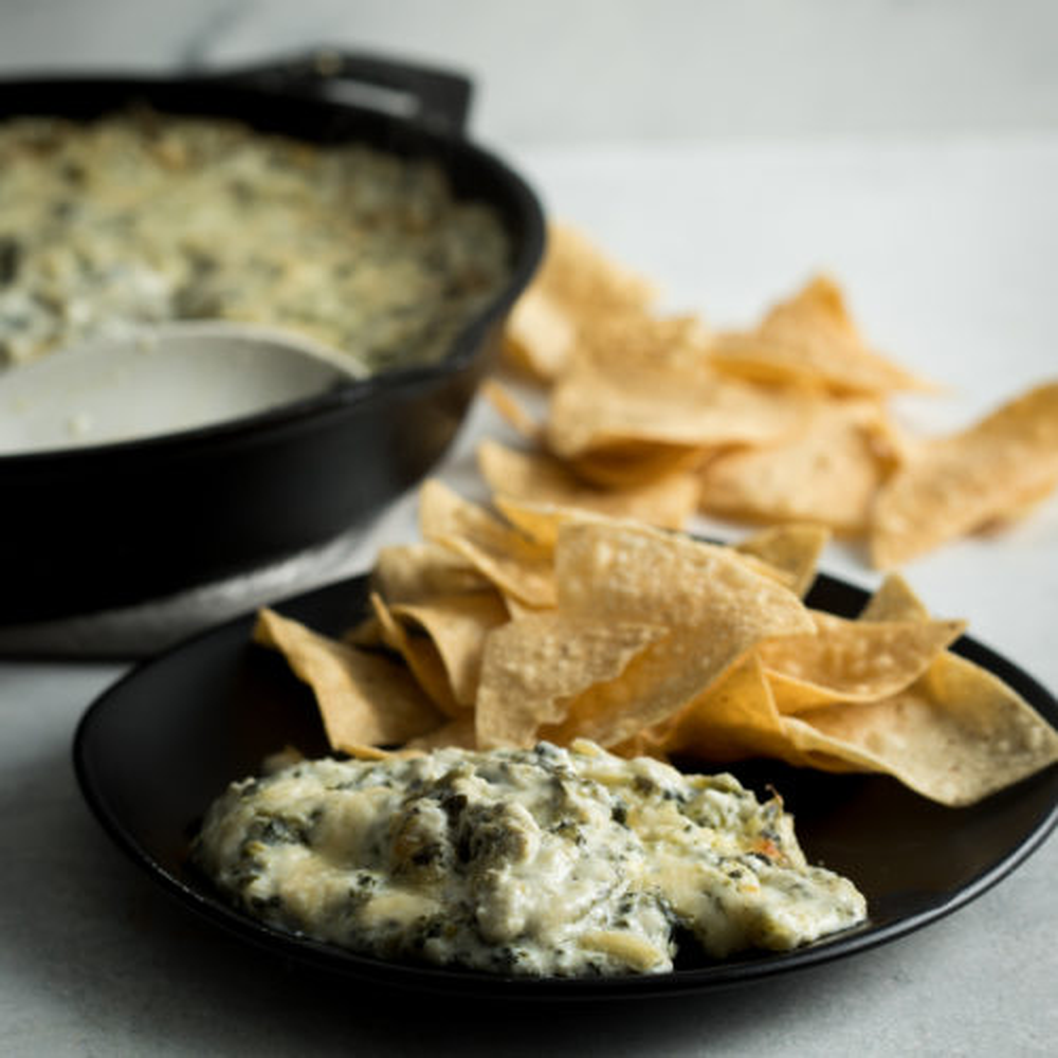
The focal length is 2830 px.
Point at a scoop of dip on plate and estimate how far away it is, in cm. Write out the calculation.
Location: (519, 862)
Opposite edges: (195, 843), (849, 881)
Size in the image = sqrt((849 - 195)**2 + (881 - 843)**2) = 655 px
Physical size ~ 12.4 cm
Distance = focal length * physical size / size in the image = 2830 * 12.4 / 655 = 53.6 cm
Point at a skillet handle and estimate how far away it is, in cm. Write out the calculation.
Location: (365, 85)
Opposite edges: (202, 75), (468, 100)
Size in the image = sqrt((468 - 202)**2 + (100 - 75)**2) = 267 px
Physical size ~ 8.5 cm
Distance = focal length * physical size / size in the image = 2830 * 8.5 / 267 = 90.1 cm
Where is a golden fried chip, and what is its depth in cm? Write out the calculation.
Location: (669, 599)
Opposite edges: (542, 731), (771, 578)
Size in the image = sqrt((771 - 542)**2 + (731 - 578)**2) = 275 px
Physical size ~ 5.9 cm
Distance = focal length * physical size / size in the image = 2830 * 5.9 / 275 = 60.7 cm
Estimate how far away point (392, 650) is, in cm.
65.2
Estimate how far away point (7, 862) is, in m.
0.608
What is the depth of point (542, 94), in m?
1.143
